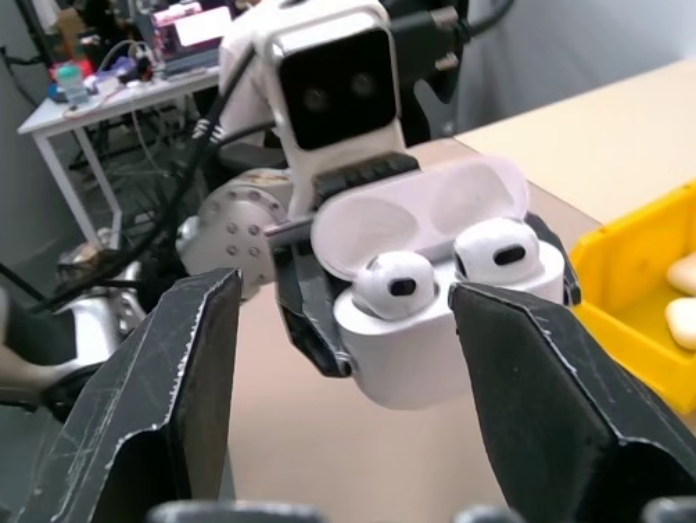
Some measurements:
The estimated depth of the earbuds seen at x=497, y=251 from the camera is 0.131 m.
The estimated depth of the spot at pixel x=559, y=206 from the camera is 0.557 m.
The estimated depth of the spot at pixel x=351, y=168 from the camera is 0.189 m.
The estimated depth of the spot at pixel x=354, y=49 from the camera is 0.173 m.
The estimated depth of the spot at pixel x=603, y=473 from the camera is 0.062 m.
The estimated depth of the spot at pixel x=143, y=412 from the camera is 0.057 m.
